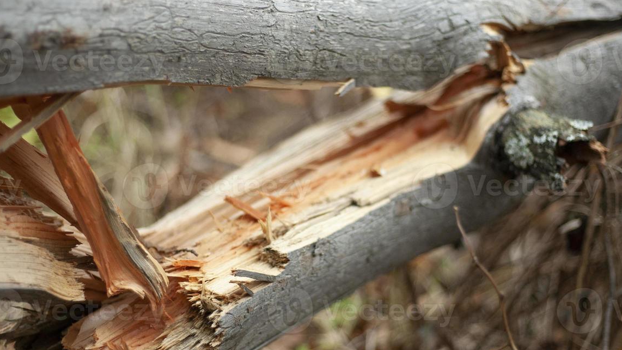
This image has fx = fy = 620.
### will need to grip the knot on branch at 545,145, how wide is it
~5.2 cm

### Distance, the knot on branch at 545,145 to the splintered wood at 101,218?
~32.6 cm

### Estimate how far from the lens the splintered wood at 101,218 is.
~41.1 cm

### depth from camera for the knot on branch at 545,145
~47.5 cm

